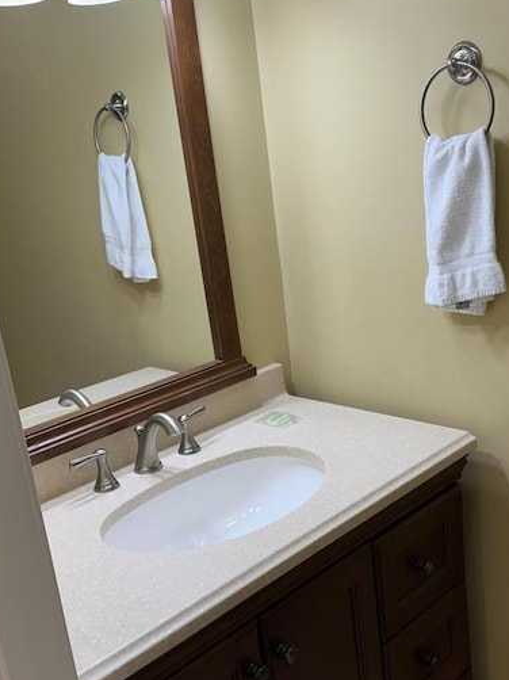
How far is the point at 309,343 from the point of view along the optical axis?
2050 millimetres

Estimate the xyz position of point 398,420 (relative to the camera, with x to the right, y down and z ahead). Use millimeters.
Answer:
(323, 181, 1838)

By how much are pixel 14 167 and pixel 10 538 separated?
996 millimetres

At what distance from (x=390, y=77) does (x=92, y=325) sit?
786mm

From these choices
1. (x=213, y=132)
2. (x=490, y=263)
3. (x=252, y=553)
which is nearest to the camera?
(x=252, y=553)

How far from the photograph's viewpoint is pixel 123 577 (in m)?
1.32

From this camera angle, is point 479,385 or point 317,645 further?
point 479,385

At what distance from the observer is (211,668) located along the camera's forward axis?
126cm

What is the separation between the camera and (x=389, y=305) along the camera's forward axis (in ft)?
6.06

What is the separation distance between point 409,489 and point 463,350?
1.16 feet

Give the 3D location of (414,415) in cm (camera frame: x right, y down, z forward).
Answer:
(37, 17, 187)

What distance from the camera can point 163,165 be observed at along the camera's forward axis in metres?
1.83

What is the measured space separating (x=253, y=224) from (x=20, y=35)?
63cm

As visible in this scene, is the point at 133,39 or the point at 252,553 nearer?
the point at 252,553

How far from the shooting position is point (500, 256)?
5.32 ft

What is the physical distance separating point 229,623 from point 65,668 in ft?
1.44

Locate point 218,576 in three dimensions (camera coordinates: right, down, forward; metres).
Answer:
(-0.06, 0.37, 1.29)

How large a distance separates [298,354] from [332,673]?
84cm

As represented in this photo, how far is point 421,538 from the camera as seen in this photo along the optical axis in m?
1.64

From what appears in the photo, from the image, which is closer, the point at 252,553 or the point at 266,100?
the point at 252,553

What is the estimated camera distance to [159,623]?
3.89ft

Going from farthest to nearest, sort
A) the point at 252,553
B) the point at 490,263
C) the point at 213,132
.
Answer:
1. the point at 213,132
2. the point at 490,263
3. the point at 252,553

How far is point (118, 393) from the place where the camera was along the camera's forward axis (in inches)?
70.6
